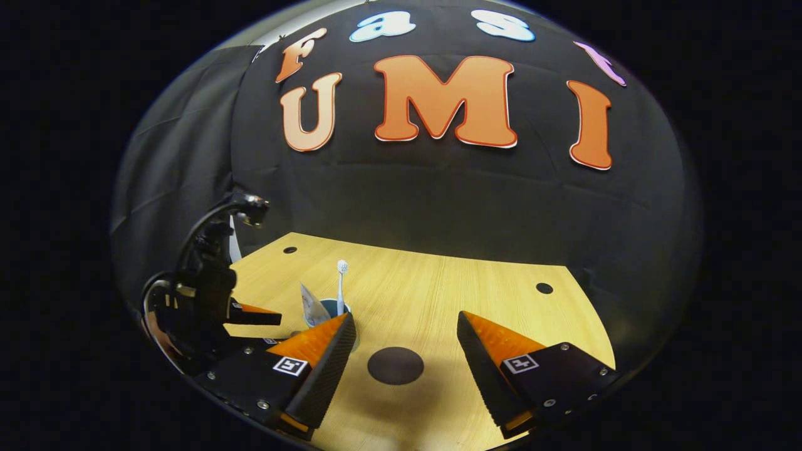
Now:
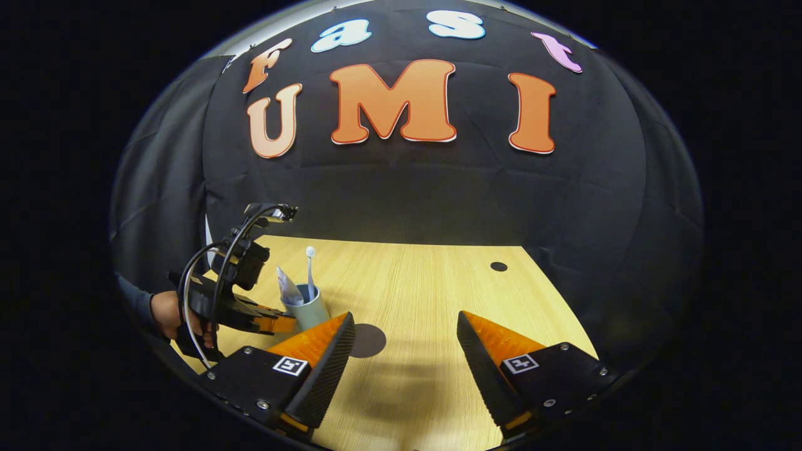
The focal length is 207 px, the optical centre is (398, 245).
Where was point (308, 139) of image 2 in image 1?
[347, 134]
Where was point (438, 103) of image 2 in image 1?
[497, 104]
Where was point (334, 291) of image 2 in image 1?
[366, 306]
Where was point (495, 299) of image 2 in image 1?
[541, 327]
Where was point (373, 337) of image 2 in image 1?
[409, 365]
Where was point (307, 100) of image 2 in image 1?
[348, 91]
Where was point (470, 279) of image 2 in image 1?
[516, 301]
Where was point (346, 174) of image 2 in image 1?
[389, 174]
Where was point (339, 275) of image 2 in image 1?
[373, 287]
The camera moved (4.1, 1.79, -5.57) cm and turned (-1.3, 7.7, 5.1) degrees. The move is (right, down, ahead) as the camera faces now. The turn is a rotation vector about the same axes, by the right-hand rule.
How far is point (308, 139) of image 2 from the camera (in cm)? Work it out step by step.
Match in image 1: (347, 134)
Lens distortion: too large to triangulate
Depth by eye ≈ 50.0 cm
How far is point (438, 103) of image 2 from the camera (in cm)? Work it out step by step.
Match in image 1: (497, 104)
Lens distortion: too large to triangulate
Depth by eye ≈ 39.4 cm
